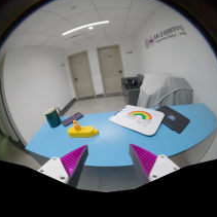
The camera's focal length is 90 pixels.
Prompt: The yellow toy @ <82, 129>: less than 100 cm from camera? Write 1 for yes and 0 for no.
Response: 1

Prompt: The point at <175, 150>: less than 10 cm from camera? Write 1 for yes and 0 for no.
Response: 0

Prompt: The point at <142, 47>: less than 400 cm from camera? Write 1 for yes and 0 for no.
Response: 1

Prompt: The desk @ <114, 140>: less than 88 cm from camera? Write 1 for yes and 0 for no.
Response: 1

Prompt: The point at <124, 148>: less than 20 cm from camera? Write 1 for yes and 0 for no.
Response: 0

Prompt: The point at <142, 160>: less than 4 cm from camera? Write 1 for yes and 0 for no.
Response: 0

